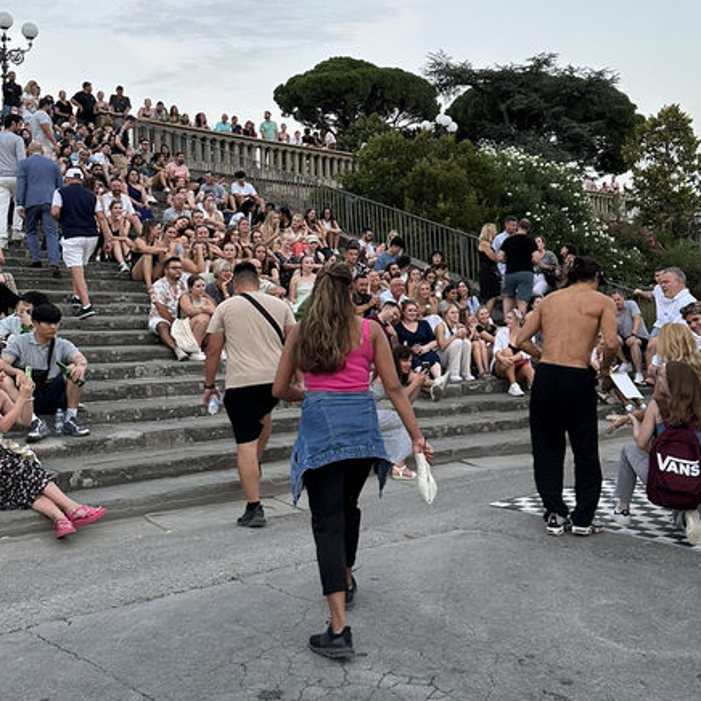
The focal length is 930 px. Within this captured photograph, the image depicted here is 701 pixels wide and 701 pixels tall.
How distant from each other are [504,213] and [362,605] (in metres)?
17.6

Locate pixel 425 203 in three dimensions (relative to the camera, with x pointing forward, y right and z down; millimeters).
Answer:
(20234, 1635, -3217)

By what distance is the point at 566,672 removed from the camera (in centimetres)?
397

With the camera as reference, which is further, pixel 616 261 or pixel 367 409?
pixel 616 261

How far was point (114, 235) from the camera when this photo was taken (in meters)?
13.8

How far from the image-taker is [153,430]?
8.48 m

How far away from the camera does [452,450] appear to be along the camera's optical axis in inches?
377

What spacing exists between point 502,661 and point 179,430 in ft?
16.5

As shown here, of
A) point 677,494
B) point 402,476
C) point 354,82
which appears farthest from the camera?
point 354,82

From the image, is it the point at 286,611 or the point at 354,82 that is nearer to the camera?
the point at 286,611

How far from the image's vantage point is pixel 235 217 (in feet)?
52.3

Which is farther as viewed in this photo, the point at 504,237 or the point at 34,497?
the point at 504,237

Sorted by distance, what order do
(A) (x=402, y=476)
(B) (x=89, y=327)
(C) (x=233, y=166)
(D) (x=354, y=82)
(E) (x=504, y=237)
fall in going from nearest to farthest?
1. (A) (x=402, y=476)
2. (B) (x=89, y=327)
3. (E) (x=504, y=237)
4. (C) (x=233, y=166)
5. (D) (x=354, y=82)

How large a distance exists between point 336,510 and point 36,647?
150 cm

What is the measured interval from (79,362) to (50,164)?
478cm

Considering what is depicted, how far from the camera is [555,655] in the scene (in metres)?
4.16

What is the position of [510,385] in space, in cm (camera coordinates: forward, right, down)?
(1257, 215, 46)

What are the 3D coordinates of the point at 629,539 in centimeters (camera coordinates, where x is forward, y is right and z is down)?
(612, 181, 122)

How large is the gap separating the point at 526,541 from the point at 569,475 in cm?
243

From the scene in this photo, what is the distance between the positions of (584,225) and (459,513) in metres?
17.3

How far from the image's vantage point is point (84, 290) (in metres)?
11.2

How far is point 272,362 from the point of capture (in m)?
6.56

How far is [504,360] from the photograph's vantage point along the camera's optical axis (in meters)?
12.4
